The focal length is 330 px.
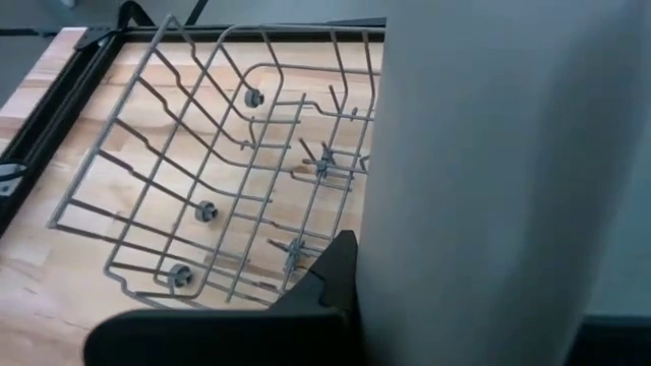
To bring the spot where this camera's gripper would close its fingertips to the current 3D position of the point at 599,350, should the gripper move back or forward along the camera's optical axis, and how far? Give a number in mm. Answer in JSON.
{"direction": "back", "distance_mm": 75}

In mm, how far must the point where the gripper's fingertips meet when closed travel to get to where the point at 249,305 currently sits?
285

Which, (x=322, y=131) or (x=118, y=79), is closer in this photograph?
(x=322, y=131)

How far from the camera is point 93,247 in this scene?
0.42 metres

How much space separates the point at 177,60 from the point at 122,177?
0.731 ft

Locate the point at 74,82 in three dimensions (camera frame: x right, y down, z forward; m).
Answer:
(-0.442, -0.177, 0.568)

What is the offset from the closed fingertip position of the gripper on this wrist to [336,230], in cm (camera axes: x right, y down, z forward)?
(-0.1, 3.4, 26.1)

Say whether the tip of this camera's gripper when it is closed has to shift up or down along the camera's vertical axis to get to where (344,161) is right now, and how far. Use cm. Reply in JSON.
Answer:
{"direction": "up", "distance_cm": 4.7}

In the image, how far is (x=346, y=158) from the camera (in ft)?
1.33

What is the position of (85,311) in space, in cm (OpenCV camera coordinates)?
(-28.8, 15.2, 38.7)

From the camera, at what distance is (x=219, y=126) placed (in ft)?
1.42

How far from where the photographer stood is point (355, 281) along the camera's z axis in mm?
70

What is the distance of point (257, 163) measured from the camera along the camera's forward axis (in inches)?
16.87

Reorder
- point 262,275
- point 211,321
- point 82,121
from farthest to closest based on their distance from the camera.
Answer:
point 82,121 → point 262,275 → point 211,321

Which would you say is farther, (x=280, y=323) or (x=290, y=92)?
(x=290, y=92)

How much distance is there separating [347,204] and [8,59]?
106.36 inches

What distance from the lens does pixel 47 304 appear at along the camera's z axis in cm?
40.0

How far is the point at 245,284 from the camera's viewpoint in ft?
1.19

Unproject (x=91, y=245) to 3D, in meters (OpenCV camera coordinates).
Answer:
(-0.310, 0.081, 0.426)

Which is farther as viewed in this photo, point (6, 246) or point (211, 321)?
point (6, 246)

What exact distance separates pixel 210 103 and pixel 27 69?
2.21 metres

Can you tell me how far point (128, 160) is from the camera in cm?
47.9

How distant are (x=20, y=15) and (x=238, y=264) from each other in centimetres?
296.7

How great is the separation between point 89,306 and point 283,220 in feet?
0.84

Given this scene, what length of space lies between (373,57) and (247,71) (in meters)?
0.18

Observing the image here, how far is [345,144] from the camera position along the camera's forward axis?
1.362 feet

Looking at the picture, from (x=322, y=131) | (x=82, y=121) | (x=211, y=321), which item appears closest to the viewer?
(x=211, y=321)
